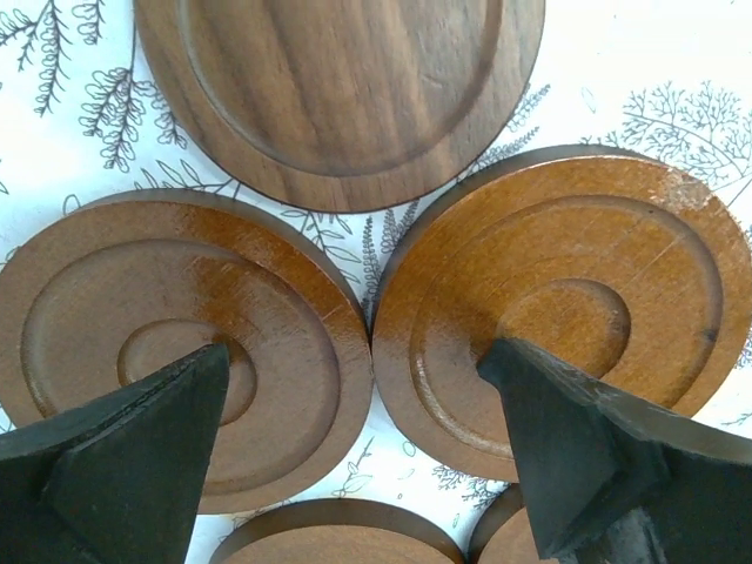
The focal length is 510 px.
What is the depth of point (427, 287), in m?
0.14
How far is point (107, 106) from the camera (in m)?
0.12
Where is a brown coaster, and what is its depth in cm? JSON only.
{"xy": [167, 273], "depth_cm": 13.4}
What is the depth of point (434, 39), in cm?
11.5
